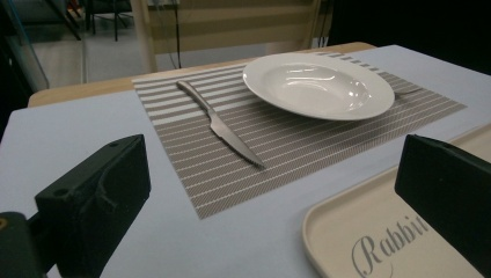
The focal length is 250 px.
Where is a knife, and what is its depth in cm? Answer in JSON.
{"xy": [224, 132], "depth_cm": 30.4}
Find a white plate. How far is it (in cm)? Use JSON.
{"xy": [321, 87], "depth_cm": 40.8}
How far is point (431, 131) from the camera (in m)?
0.337
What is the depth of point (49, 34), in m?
2.799
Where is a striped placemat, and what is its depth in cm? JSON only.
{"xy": [299, 143], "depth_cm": 30.1}
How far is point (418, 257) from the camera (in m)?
0.191
